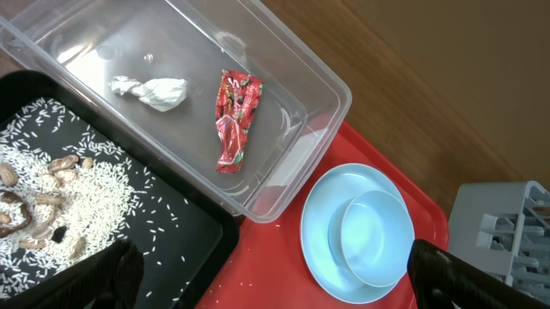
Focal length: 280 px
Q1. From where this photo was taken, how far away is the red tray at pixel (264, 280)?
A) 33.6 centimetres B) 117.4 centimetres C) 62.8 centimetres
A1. A) 33.6 centimetres

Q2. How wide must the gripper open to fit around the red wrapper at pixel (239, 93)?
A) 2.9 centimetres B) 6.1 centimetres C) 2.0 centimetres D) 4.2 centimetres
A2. D) 4.2 centimetres

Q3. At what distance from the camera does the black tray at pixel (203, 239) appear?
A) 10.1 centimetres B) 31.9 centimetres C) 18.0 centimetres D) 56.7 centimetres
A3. B) 31.9 centimetres

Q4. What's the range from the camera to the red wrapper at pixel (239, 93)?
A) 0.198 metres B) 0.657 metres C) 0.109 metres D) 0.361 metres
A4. D) 0.361 metres

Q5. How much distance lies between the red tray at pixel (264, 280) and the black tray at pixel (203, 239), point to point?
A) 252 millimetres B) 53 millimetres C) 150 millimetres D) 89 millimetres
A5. D) 89 millimetres

